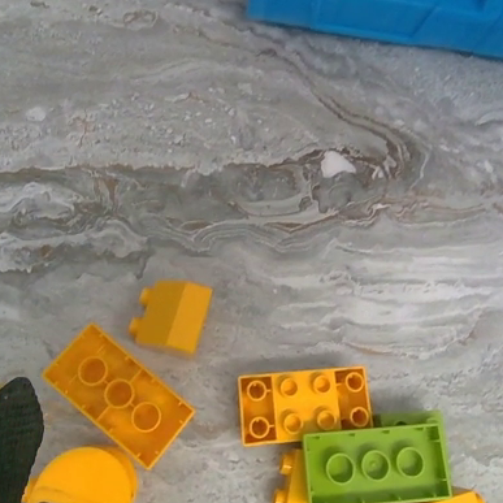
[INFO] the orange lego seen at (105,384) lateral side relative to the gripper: left
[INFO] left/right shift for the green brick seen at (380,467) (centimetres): right by 4.5
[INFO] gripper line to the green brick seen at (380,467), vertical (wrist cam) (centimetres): down by 12.7
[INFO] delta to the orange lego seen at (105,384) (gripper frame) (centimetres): left by 8.0, then down by 9.5, then forward by 10.7
